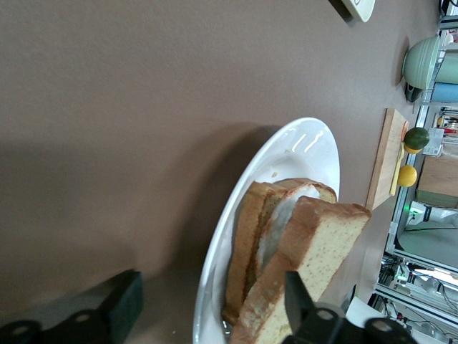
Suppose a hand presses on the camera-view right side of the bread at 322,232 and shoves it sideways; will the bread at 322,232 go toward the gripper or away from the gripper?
toward the gripper
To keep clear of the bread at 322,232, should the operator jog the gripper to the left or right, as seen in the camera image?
left
